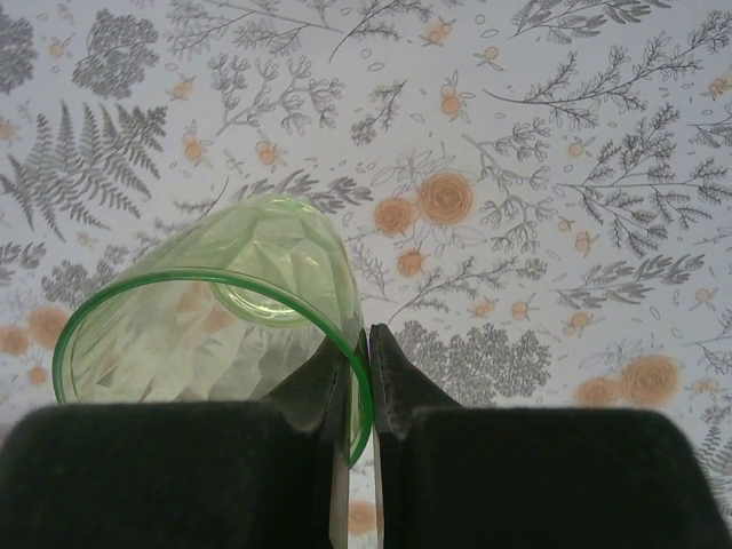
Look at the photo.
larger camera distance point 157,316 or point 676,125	point 676,125
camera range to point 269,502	4.4 cm
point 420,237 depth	34.3 cm
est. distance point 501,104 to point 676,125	12.0 cm
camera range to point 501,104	31.3 cm
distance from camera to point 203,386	16.4 cm
